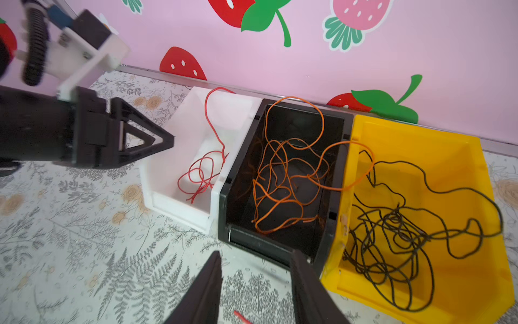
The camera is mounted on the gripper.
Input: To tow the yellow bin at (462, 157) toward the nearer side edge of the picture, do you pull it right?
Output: yes
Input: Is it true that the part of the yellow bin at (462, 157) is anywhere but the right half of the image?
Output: no
